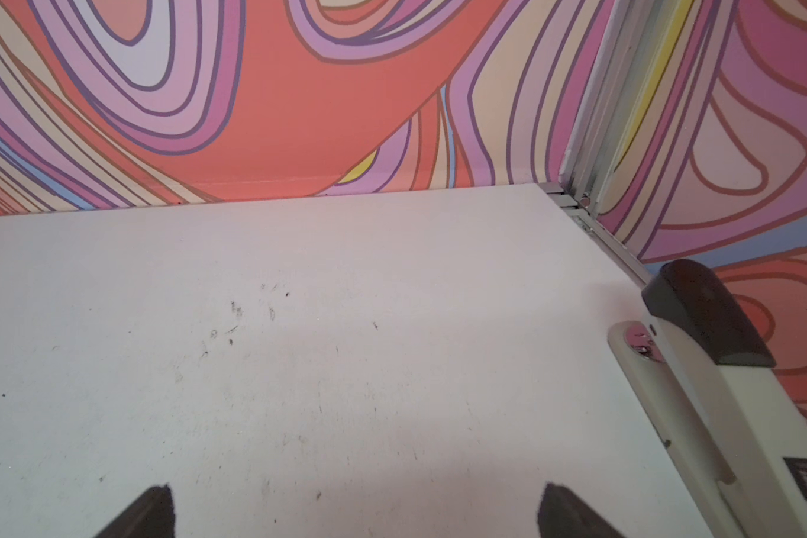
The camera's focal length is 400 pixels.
The remaining forward travel before the fingers are even with the stapler seen at x=727, y=420 is 7 cm.
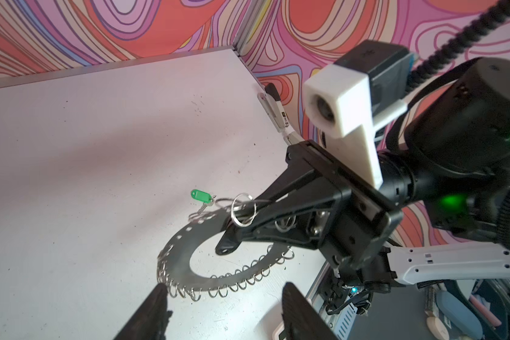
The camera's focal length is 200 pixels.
The remaining forward travel before the fingers are even with the green tag seen at x=201, y=196 is 35 cm.
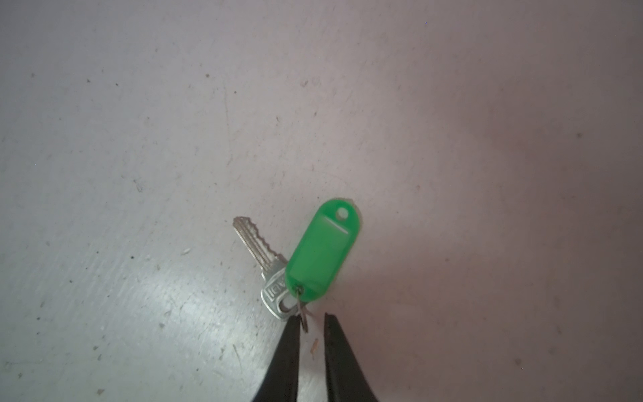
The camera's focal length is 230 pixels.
The remaining forward travel before the fingers are even with the green tag seen at x=322, y=254 is 2 cm.
